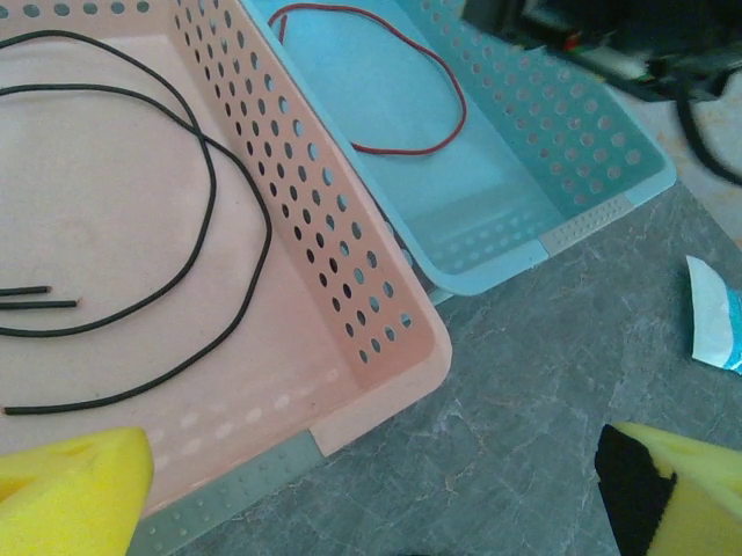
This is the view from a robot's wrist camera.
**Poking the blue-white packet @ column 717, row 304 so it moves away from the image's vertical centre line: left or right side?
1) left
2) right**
1

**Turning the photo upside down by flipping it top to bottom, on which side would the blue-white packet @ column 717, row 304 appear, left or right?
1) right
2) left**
1

